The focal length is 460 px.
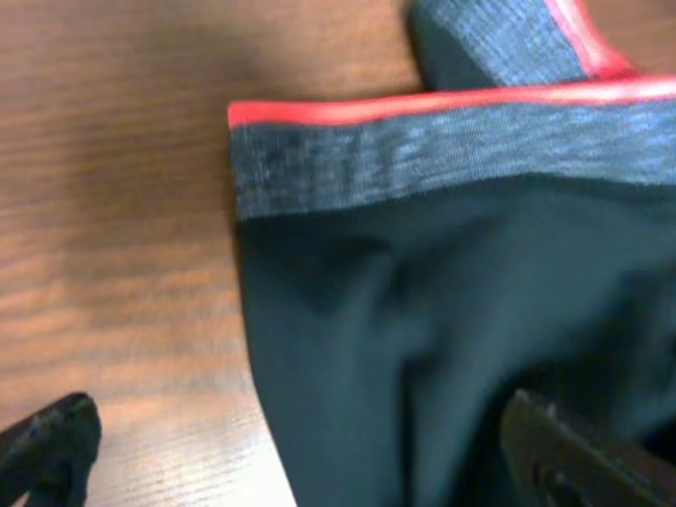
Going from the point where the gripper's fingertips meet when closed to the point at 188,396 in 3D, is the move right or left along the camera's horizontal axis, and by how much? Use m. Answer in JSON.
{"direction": "left", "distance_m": 0.053}

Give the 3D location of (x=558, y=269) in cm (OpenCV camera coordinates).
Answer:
(9.2, 0.7, 20.0)

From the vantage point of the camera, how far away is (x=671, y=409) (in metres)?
0.213

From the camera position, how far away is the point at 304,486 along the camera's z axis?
0.183 metres

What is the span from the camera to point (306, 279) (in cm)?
18.9

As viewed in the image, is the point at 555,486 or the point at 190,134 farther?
the point at 190,134

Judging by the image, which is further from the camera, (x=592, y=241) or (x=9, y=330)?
(x=592, y=241)

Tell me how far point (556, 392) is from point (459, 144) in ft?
0.373

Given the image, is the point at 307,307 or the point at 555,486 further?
the point at 307,307

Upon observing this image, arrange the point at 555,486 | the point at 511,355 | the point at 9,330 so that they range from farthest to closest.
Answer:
1. the point at 511,355
2. the point at 9,330
3. the point at 555,486

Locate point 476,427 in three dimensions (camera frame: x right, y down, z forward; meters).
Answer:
(0.057, 0.071, 0.192)

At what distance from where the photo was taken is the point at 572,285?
20.3 centimetres

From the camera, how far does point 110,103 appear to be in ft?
0.597

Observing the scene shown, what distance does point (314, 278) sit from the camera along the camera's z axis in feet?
0.624

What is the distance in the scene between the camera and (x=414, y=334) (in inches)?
7.58

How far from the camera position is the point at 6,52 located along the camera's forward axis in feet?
0.569

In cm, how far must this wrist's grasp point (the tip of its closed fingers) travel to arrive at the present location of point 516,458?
4.5

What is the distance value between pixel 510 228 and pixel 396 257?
1.88 inches

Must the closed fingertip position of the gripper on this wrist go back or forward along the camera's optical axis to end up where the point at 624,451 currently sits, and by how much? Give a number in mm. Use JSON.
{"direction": "back", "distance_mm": 25}

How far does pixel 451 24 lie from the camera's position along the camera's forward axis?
20.3 cm

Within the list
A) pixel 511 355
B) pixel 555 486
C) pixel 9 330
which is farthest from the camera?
pixel 511 355

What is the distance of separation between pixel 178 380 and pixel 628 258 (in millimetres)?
201

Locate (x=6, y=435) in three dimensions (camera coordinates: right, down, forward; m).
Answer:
(-0.052, 0.029, 0.068)

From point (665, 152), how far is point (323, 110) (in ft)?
0.477

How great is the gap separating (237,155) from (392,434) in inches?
5.14

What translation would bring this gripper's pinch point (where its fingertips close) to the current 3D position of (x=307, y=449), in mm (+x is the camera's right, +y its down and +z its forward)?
(-4, 46, 90)

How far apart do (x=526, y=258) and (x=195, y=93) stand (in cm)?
15.5
